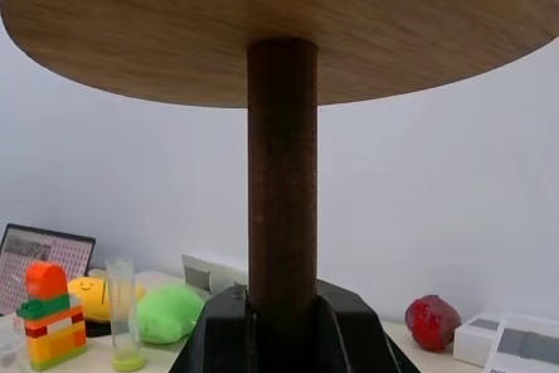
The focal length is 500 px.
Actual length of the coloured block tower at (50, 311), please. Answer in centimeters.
11.5 cm

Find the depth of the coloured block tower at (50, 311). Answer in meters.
0.554 m

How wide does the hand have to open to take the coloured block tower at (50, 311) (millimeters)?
64 mm

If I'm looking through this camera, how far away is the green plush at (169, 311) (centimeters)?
58.8 cm

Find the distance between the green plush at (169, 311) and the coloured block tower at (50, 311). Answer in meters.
0.133 m

